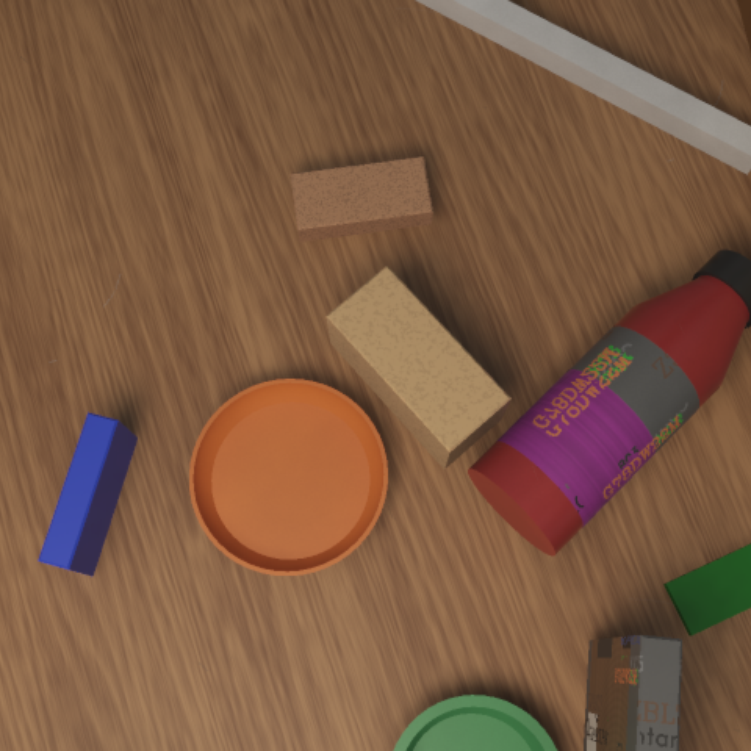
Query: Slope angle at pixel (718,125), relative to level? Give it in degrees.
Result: 0
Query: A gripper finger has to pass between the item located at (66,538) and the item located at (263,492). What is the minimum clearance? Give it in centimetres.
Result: 2.6
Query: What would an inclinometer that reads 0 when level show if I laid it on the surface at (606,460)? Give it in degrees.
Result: 31
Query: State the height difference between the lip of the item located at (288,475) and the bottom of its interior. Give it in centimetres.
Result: 1.1
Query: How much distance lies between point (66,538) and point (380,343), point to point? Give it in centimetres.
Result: 13.5
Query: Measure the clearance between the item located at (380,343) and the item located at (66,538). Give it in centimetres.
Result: 8.7
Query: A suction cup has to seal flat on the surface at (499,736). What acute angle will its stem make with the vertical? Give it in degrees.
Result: 0
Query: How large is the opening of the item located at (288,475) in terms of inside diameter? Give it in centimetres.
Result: 7.4
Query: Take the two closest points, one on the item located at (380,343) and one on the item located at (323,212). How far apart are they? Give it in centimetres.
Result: 2.9
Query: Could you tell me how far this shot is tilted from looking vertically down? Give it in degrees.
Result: 14
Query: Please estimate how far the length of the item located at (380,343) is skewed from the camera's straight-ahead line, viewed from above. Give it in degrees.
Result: 39
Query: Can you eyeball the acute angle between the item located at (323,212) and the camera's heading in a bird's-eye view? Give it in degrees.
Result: 84
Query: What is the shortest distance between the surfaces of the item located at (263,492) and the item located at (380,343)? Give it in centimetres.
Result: 1.0
